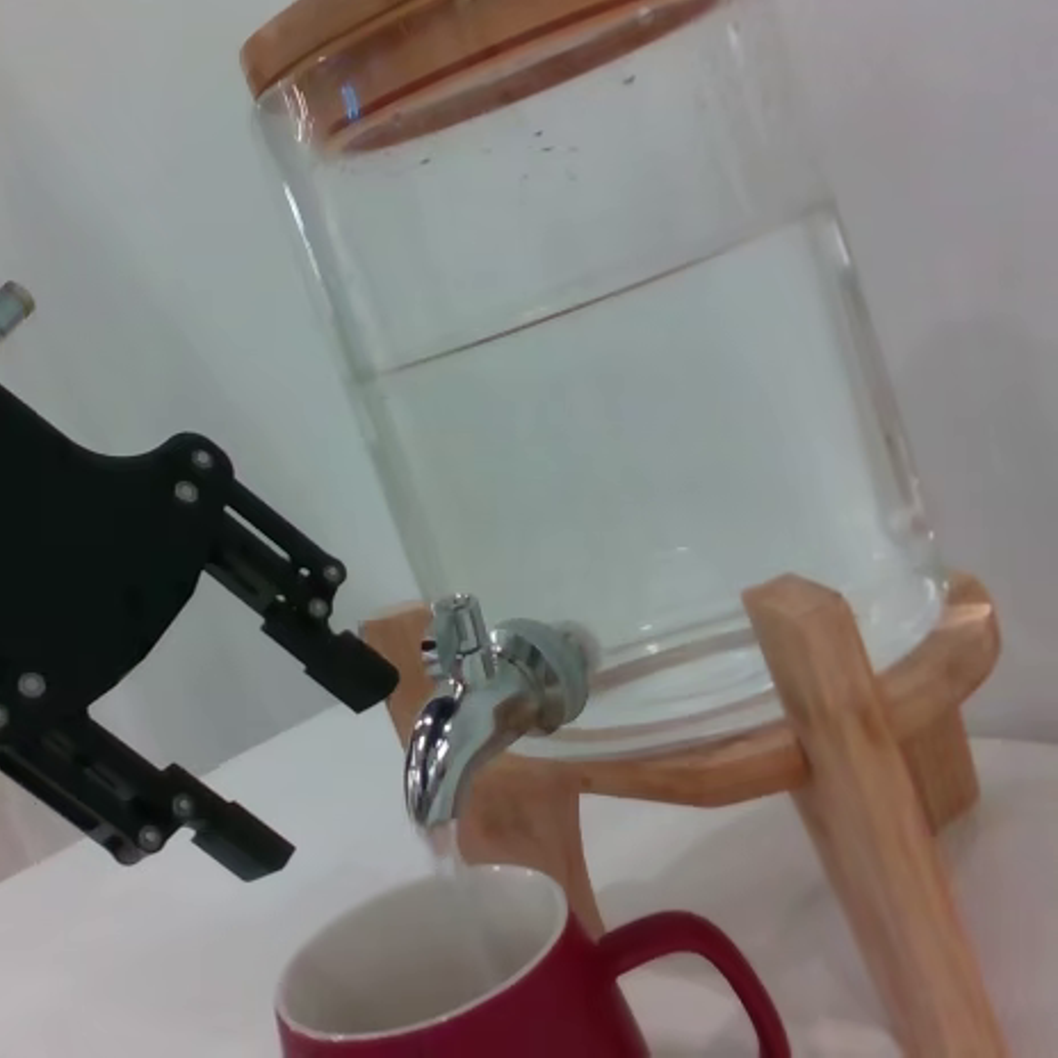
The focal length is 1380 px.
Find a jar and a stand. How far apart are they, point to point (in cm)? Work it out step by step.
Jar: at (559, 197), depth ≈ 36.4 cm
Stand: at (867, 751), depth ≈ 34.8 cm
Offset in the image plane ≈ 16.1 cm
Depth offset = 36.4 - 34.8 = 1.6 cm
Straight-line distance = √(offset in the image plane² + depth offset²) = √(16.1² + 1.6²) = 16.2 cm
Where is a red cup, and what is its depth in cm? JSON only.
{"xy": [477, 965], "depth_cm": 40.6}
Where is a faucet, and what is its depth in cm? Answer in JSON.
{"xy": [518, 680], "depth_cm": 39.0}
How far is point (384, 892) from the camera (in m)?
0.41
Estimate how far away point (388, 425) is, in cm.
40.9
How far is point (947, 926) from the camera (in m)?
0.36
